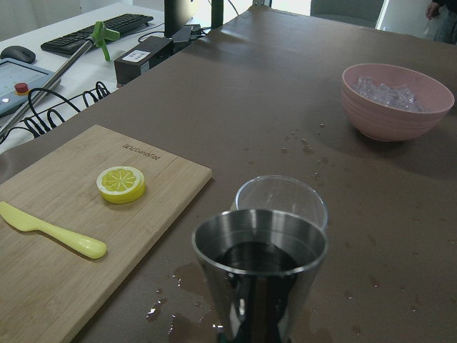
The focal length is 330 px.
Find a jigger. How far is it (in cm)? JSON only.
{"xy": [260, 256], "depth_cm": 17.4}
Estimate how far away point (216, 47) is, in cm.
94.8
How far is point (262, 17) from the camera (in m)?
1.20
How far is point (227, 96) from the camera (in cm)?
73.6
